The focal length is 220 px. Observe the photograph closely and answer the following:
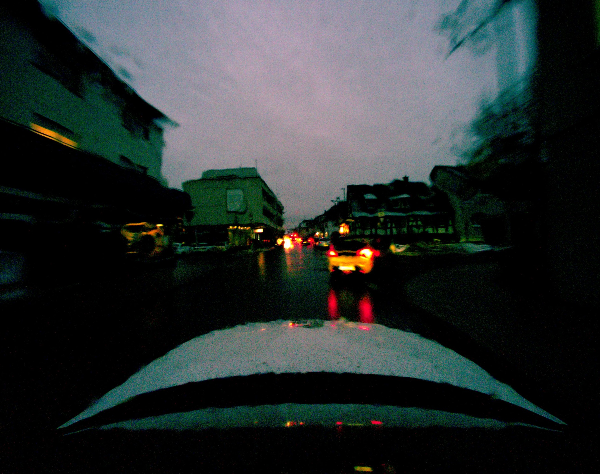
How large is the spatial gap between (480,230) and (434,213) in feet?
16.4

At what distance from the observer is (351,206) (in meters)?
30.2

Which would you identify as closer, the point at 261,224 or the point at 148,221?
the point at 148,221

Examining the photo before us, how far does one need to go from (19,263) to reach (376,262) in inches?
329

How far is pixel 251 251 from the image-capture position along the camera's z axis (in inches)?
1058

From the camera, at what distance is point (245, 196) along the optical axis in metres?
36.4

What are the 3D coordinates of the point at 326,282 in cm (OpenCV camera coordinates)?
(76, 158, 762)

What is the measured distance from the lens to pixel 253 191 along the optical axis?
120 feet

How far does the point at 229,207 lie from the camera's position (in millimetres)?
36329

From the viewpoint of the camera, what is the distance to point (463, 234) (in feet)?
85.6

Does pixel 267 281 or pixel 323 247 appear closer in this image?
pixel 267 281

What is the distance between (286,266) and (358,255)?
5.14m

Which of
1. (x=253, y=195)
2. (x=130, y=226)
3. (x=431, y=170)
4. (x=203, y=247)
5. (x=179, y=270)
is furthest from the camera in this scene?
(x=253, y=195)

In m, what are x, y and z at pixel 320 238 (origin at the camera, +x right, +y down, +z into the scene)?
(1.99, 0.27, 27.07)

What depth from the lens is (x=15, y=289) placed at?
3676 mm

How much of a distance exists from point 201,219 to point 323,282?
33.8 m

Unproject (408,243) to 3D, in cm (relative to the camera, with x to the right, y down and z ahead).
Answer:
(1212, 89, 2597)

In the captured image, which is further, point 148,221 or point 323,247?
point 323,247

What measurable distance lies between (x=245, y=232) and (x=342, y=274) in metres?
30.7

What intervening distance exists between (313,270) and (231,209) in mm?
29401

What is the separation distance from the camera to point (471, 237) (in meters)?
25.5

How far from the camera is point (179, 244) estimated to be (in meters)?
13.9

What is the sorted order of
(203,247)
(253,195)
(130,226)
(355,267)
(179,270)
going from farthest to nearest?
(253,195), (203,247), (179,270), (130,226), (355,267)
